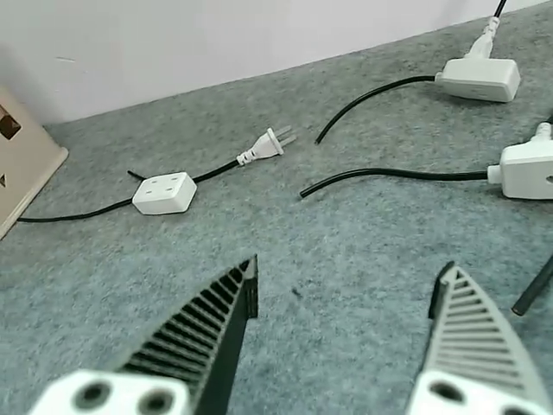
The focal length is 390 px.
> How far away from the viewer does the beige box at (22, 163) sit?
39.4 centimeters
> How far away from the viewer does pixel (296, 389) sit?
19.4 centimeters
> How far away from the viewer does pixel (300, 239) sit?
25.6 centimeters
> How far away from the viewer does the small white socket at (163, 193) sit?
29.3 centimeters
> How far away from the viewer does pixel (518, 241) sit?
21.5 centimeters
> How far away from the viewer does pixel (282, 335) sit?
21.5 centimeters
